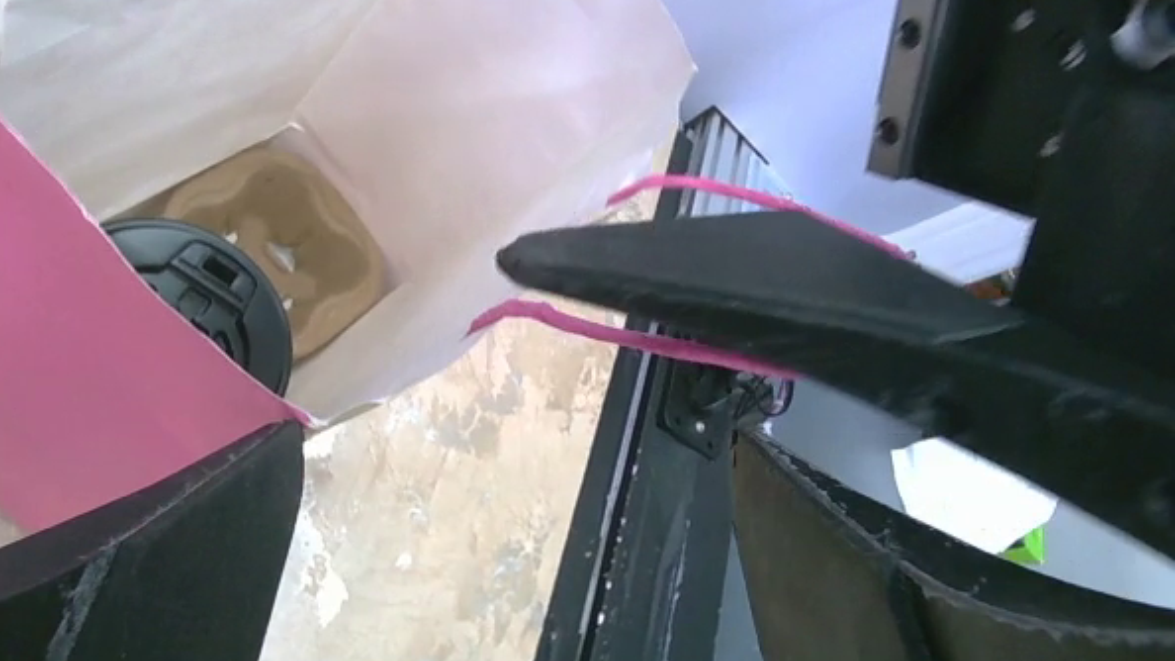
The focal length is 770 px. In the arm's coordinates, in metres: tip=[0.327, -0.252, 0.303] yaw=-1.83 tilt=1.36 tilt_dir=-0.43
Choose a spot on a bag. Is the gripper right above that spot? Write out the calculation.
Bag: pixel (416, 18)
Where the gripper would land: (148, 587)
Gap right in the picture ≈ 0.020 m
Gap up in the picture ≈ 0.217 m
Picture right, in the arm's axes = (cos(yaw), sin(yaw)) = (cos(-1.83), sin(-1.83)) = (-0.256, -0.967)
Picture up, in the arm's axes = (-sin(yaw), cos(yaw)) = (0.967, -0.256)
Move = gap right × picture right + gap up × picture up = 0.020 × (-0.256, -0.967) + 0.217 × (0.967, -0.256) = (0.205, -0.075) m
New position = tip + move = (0.327, -0.252) + (0.205, -0.075) = (0.532, -0.327) m
Distance to move = √(0.205² + (-0.075)²) = 0.218 m
Lined up (within 0.02 m)? 0.218 ≥ 0.02, so no
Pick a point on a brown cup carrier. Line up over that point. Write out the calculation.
Brown cup carrier: pixel (262, 198)
Where the gripper would land: (148, 587)
Gap right in the picture ≈ 0.009 m
Gap up in the picture ≈ 0.201 m
Picture right, in the arm's axes = (cos(yaw), sin(yaw)) = (cos(-1.83), sin(-1.83)) = (-0.256, -0.967)
Picture up, in the arm's axes = (-sin(yaw), cos(yaw)) = (0.967, -0.256)
Move = gap right × picture right + gap up × picture up = 0.009 × (-0.256, -0.967) + 0.201 × (0.967, -0.256) = (0.192, -0.060) m
New position = tip + move = (0.327, -0.252) + (0.192, -0.060) = (0.519, -0.312) m
Distance to move = √(0.192² + (-0.060)²) = 0.201 m
Lined up to begin with (within 0.02 m)? 0.201 ≥ 0.02, so no
